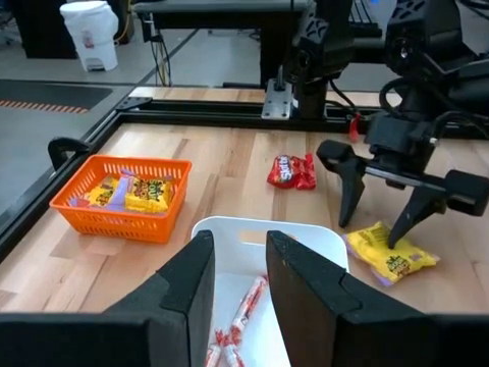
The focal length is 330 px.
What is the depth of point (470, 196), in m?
0.325
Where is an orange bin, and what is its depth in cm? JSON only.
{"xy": [133, 225], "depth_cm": 39.0}
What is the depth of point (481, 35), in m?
3.134
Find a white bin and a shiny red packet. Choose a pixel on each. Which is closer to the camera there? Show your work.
White bin: at (87, 31), depth ~ 323.1 cm
Shiny red packet: at (292, 173), depth ~ 47.0 cm
Comparison: 47.0 < 323.1
Closer: shiny red packet
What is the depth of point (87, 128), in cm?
246.3
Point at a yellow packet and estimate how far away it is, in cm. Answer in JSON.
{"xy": [394, 263], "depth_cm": 34.7}
